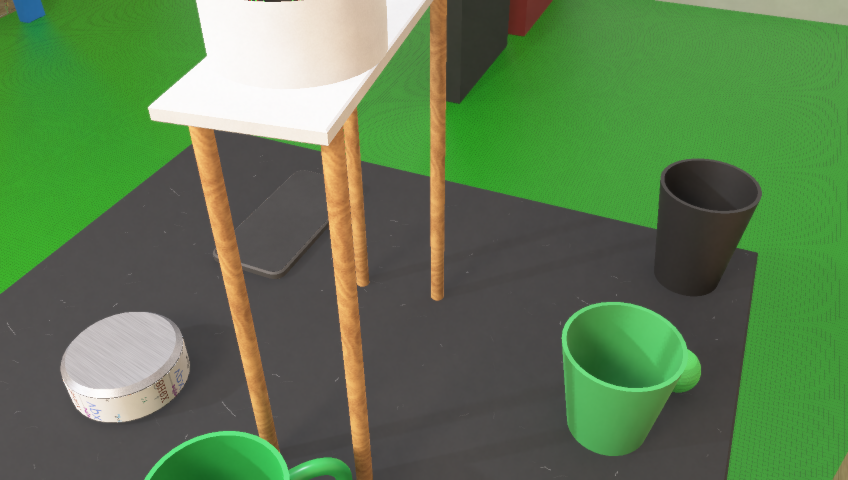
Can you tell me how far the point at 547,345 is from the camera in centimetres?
59.9

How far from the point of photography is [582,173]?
2.294m

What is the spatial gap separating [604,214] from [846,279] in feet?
2.035

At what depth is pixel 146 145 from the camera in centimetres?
244.2

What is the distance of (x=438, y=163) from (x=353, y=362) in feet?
0.612

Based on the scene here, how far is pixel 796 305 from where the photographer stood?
1.836m

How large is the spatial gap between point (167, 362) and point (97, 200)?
6.036ft

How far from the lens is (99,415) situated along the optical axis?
53.4cm

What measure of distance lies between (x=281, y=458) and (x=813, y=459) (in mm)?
1394

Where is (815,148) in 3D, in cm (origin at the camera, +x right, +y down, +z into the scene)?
(123.0, -28.7, 239.4)

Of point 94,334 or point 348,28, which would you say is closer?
point 348,28

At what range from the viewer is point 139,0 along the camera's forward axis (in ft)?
11.228

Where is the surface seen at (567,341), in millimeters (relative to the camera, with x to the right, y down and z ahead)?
(94, 67, 502)

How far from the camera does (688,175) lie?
0.638 meters

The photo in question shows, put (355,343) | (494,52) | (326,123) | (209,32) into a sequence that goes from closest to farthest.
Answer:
(326,123) < (209,32) < (355,343) < (494,52)

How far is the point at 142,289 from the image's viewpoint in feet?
2.147

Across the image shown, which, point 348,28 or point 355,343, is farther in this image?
point 355,343
